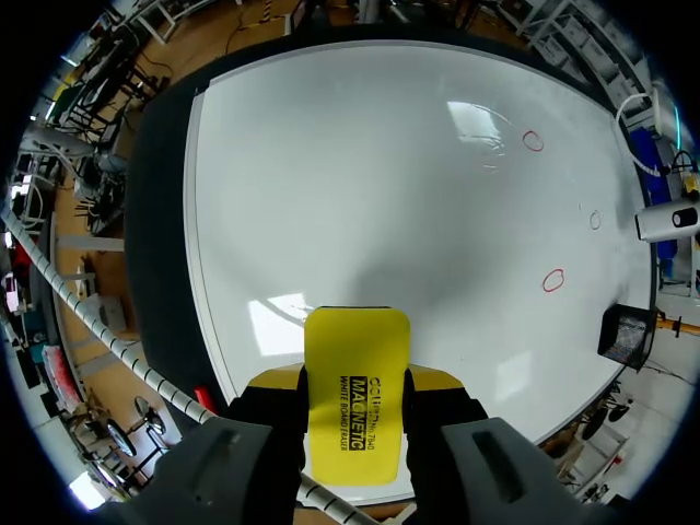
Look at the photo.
depth reading for the spot at pixel (x=194, y=228) (centimetres): 18
the eraser located at (x=356, y=383) depth value (centimetres): 9
distance from camera to the spot at pixel (x=342, y=161) (centimetres): 18
range the spot at pixel (x=219, y=359) to the eraser located at (x=356, y=383) (centimetres): 17
direct distance the spot at pixel (x=531, y=360)–the spot at pixel (x=313, y=296) (centimetres): 24
